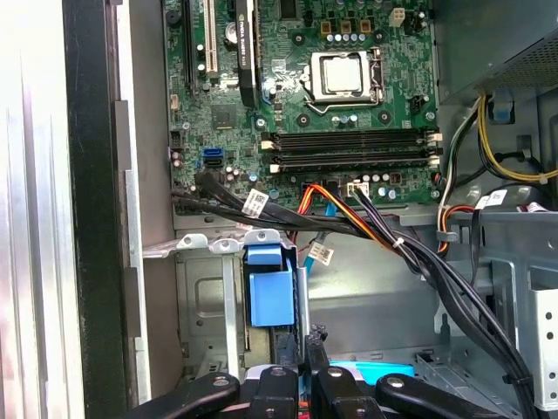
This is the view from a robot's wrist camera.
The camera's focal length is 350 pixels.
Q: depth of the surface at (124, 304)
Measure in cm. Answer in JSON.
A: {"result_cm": 15.3}
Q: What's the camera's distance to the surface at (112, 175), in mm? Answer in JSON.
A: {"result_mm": 150}
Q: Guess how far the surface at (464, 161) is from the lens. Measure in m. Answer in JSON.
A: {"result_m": 0.328}
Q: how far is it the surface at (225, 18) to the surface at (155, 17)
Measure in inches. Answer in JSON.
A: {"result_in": 2.4}
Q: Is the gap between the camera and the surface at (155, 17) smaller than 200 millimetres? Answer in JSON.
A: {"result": false}
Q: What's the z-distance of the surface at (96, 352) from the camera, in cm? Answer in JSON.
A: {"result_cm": 14.9}
